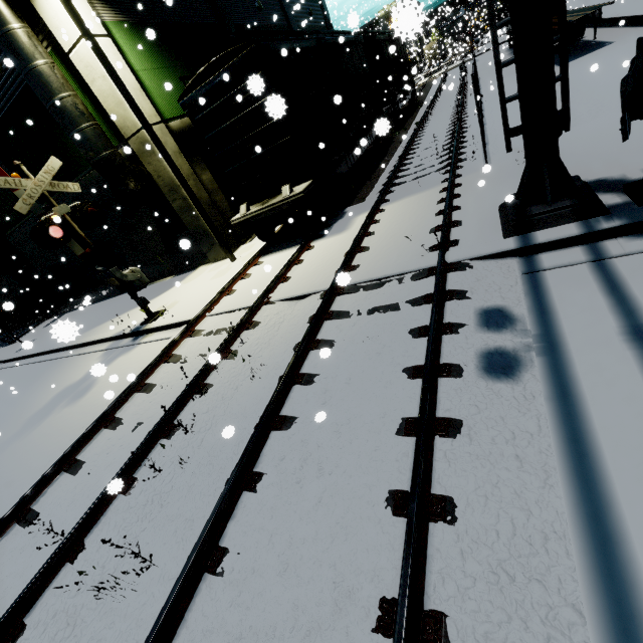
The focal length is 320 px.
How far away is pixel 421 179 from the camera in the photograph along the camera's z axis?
400 inches

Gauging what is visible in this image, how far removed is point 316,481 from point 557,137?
572cm

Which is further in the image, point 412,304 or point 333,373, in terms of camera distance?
point 412,304

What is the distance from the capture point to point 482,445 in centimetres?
298

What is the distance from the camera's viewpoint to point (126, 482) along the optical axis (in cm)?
468

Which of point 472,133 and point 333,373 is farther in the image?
point 472,133

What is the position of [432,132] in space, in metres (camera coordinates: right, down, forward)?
(5.27, -9.00, 15.27)

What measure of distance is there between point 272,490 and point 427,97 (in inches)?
1350

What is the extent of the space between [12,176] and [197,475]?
9160 millimetres

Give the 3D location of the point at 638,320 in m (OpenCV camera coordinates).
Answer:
(3.42, -0.01, 3.46)

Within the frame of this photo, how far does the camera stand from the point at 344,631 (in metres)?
2.34

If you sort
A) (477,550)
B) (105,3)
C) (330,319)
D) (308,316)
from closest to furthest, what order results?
(477,550), (330,319), (308,316), (105,3)

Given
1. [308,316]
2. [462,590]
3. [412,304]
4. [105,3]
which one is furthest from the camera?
[105,3]

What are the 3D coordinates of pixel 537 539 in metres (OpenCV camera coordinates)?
(1.58, 1.59, 2.35)

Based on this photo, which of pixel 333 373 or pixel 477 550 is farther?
pixel 333 373

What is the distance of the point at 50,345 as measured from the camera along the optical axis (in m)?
14.6

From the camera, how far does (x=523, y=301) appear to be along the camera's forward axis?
168 inches

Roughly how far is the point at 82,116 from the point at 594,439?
1398cm

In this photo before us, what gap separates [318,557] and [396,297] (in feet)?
12.7

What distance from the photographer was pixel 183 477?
447 cm

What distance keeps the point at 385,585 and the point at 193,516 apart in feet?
7.73

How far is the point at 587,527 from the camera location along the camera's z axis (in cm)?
236

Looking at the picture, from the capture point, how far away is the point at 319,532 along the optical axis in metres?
3.01
